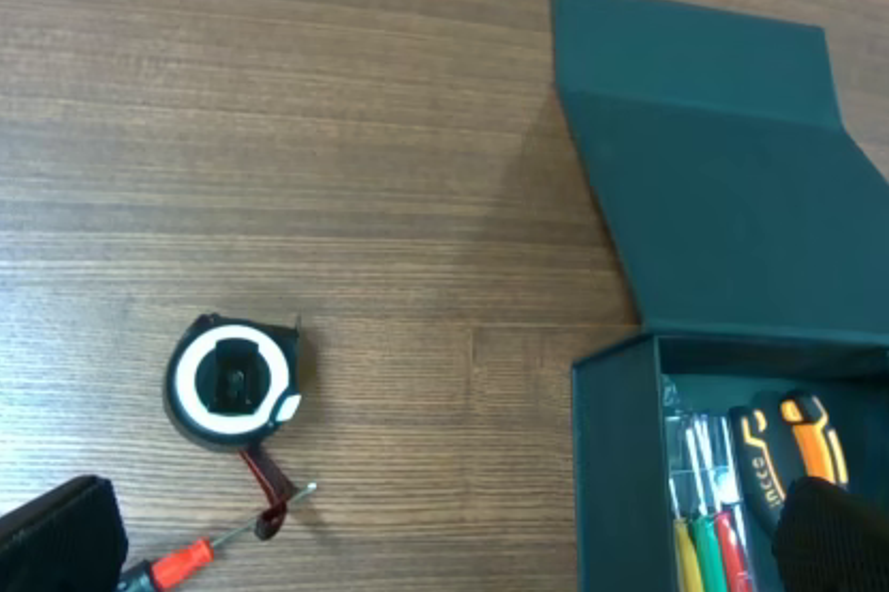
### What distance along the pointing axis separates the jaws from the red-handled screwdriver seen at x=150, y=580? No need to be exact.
Something like 12 cm.

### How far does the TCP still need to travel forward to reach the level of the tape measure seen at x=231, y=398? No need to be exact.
Looks like 16 cm.

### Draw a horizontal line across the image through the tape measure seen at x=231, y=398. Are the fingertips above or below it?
The fingertips appear below the tape measure seen at x=231, y=398 in the image.

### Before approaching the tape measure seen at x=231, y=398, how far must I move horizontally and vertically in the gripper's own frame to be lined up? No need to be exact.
Shift 9 cm left and 10 cm down.

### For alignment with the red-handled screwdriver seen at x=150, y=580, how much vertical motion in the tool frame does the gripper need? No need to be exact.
Move 16 cm down.

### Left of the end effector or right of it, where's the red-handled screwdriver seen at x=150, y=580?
For the red-handled screwdriver seen at x=150, y=580, it's left.

